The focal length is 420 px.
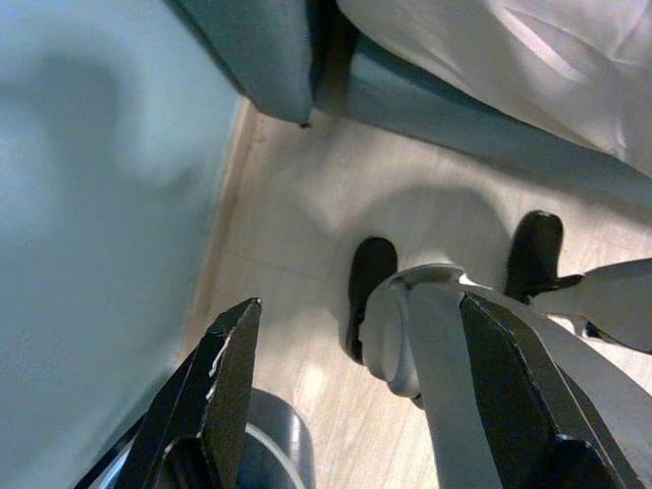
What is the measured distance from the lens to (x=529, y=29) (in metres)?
0.229

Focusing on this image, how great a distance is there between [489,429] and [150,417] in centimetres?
7.0

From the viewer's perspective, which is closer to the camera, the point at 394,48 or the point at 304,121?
the point at 394,48

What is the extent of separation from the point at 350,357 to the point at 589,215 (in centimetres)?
43.0

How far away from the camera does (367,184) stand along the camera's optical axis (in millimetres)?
645

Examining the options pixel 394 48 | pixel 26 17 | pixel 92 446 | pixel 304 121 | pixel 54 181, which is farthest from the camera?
pixel 304 121

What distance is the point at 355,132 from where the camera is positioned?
2.103ft

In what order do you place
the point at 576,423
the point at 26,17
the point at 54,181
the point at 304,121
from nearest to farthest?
the point at 576,423
the point at 26,17
the point at 54,181
the point at 304,121

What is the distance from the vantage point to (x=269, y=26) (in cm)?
32.1

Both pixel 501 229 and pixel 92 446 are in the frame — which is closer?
pixel 92 446

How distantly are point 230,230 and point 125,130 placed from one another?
336 millimetres

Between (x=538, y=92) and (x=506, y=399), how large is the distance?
0.258 meters

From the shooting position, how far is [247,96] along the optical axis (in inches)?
22.77

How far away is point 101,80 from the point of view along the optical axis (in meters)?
0.283

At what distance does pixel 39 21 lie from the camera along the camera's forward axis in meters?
0.223

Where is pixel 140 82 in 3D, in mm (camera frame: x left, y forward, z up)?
(150, 326, 128)

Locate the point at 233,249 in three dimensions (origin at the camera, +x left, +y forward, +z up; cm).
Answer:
(15.4, 66.9, -1.0)

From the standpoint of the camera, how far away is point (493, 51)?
26.3cm

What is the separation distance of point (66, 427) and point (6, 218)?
0.237 metres

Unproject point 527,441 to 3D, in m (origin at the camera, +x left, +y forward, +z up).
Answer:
(-0.037, 0.076, -0.037)

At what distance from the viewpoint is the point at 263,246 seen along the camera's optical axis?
666 mm

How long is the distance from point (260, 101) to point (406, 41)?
0.298 metres

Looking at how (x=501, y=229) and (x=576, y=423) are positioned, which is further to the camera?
(x=501, y=229)
